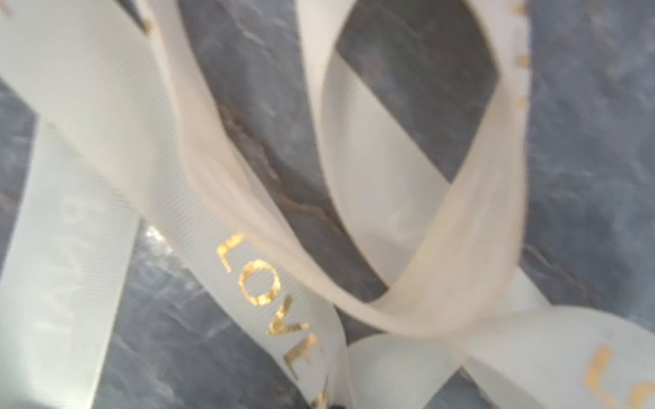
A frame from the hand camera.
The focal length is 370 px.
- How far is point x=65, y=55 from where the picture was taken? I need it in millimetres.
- 78 millimetres
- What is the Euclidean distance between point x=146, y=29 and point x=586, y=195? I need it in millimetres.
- 105 millimetres
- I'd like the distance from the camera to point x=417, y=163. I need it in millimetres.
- 86 millimetres
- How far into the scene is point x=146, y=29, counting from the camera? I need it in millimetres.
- 79 millimetres
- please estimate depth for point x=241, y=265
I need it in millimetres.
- 87 millimetres
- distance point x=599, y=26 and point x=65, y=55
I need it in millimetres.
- 114 millimetres
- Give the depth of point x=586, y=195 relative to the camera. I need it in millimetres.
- 90 millimetres
